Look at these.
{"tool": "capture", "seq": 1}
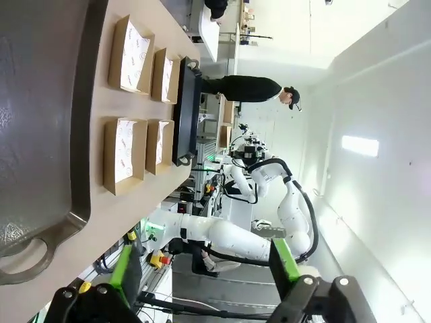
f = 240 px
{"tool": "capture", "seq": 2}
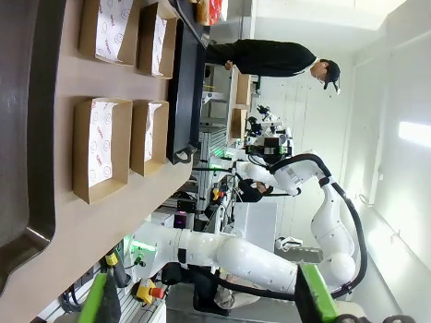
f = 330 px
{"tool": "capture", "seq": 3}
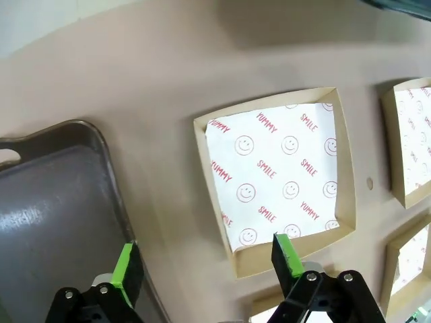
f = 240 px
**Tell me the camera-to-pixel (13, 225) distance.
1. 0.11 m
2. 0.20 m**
2. 0.20 m

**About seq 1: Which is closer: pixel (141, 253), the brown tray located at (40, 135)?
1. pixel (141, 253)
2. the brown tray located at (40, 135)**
2. the brown tray located at (40, 135)

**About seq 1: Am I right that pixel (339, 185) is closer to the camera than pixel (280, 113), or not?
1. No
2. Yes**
2. Yes

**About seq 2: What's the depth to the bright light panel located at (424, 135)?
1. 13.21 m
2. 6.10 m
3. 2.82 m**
3. 2.82 m

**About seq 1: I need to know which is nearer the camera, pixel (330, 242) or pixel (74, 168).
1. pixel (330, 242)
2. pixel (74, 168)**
2. pixel (74, 168)

